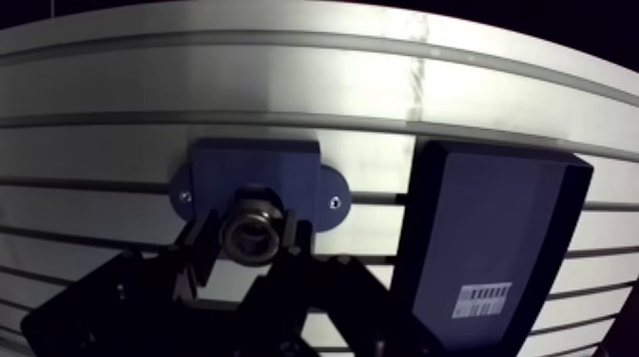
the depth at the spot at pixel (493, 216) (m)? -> About 0.244 metres.
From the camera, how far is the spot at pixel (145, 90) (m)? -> Approximately 0.207 metres.
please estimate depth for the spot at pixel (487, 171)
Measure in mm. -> It's 230 millimetres away.
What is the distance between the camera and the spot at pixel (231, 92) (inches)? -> Somewhere near 8.3 inches.
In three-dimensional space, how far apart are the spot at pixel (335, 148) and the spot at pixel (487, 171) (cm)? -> Close to 10.6 centimetres.
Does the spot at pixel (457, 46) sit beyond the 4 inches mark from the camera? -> yes
